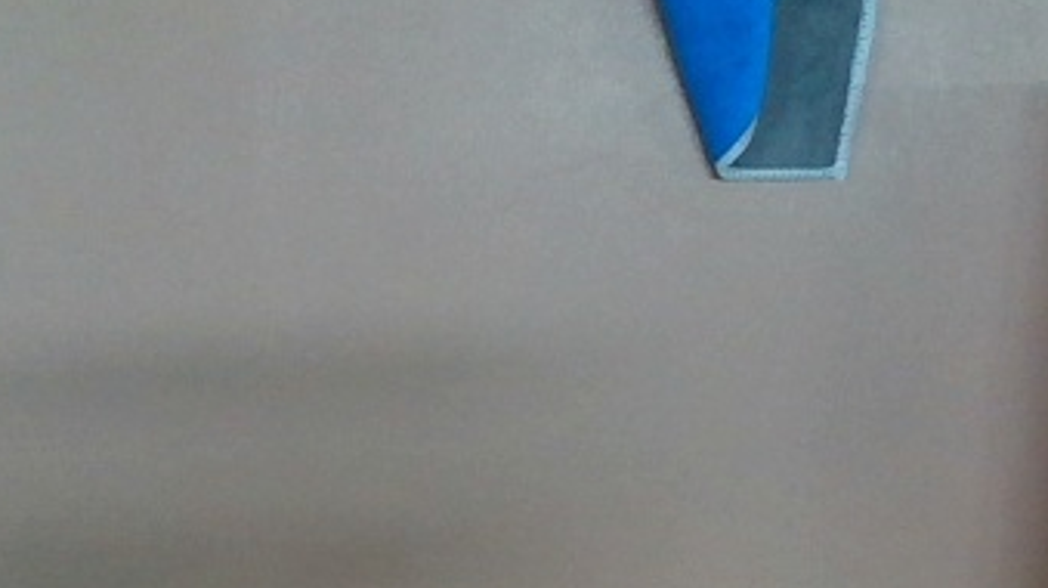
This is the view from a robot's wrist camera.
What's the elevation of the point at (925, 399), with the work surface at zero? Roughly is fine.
0cm
